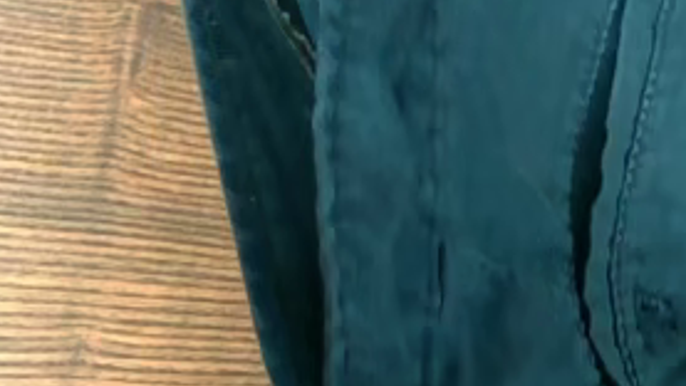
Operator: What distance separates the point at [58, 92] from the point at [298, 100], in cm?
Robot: approximately 5.1 centimetres
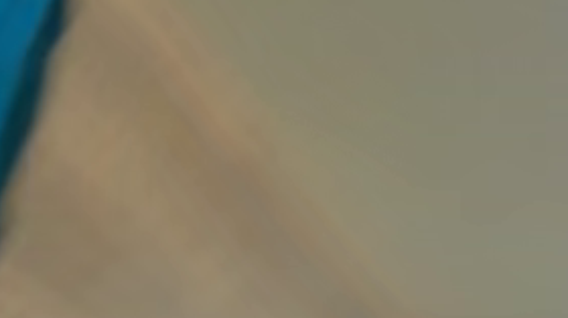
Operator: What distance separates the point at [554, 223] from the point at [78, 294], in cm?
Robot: approximately 38.4 centimetres
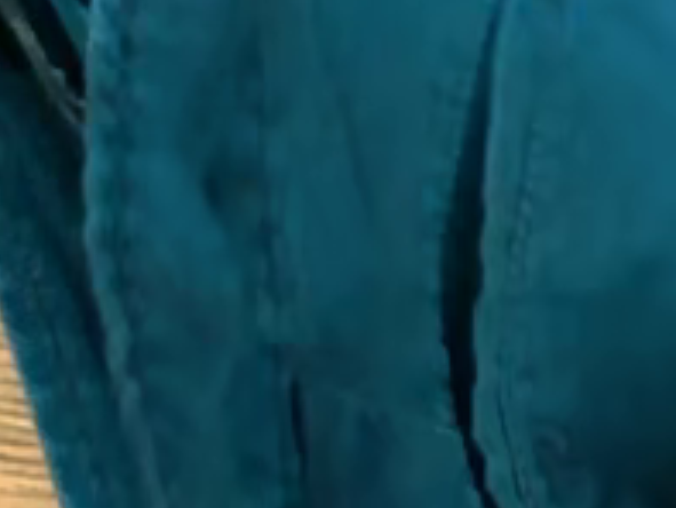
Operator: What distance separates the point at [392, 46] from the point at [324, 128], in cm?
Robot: approximately 2.1 centimetres
